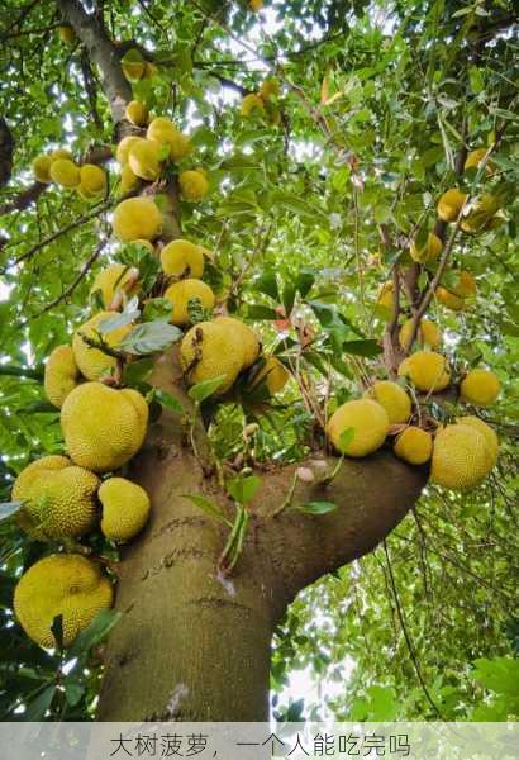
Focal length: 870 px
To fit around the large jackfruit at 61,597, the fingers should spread 0.9 ft.
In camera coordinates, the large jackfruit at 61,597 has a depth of 7.9 ft.
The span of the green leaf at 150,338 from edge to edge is 0.3 ft.
